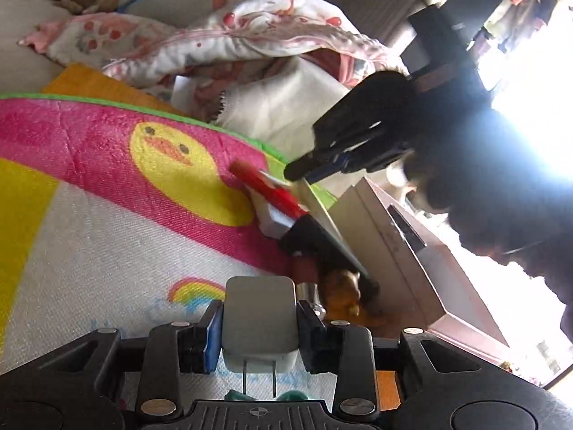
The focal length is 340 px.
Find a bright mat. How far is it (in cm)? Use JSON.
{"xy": [67, 246], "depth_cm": 13.7}
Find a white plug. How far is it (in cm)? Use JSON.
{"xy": [260, 320], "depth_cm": 12.3}
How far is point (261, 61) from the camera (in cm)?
41.3
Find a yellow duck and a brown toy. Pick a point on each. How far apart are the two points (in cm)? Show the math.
Yellow duck: pixel (184, 173), depth ≈ 25.8 cm
Brown toy: pixel (340, 291), depth ≈ 23.7 cm
Gap across the image ≈ 14.6 cm
Depth gap = 25.8 - 23.7 = 2.1 cm
Distance = sqrt(gap across the image^2 + depth gap^2) = sqrt(14.6^2 + 2.1^2) = 14.8 cm
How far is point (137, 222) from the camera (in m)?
0.181
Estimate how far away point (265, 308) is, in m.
0.126
